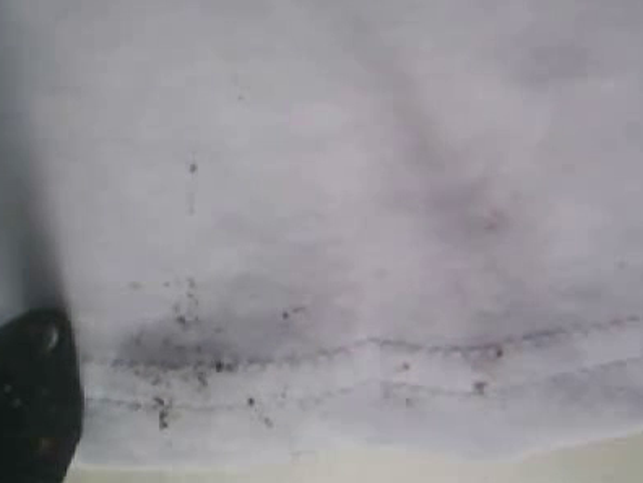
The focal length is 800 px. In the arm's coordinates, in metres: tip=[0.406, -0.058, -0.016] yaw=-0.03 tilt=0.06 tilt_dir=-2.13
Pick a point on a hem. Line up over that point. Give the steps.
Hem: at (409, 365)
Spot straight below the gripper: (401, 363)
Gap right in the image: about 0.001 m
Gap up in the image: about 0.000 m
Image right, in the arm's axes = (cos(yaw), sin(yaw)) = (cos(-0.03), sin(-0.03)) = (1.000, -0.030)
Image up, in the arm's axes = (-sin(yaw), cos(yaw)) = (0.030, 1.000)
Move = gap right * image right + gap up * image up = 0.001 * (1.000, -0.030) + 0.000 * (0.030, 1.000) = (0.001, 0.000) m
Goal = tip + move = (0.406, -0.058) + (0.001, 0.000) = (0.407, -0.058) m
Length of the move = sqrt(0.001^2 + 0.000^2) = 0.001 m
Lined up before moving (within 0.02 m)? 0.001 < 0.02, so yes
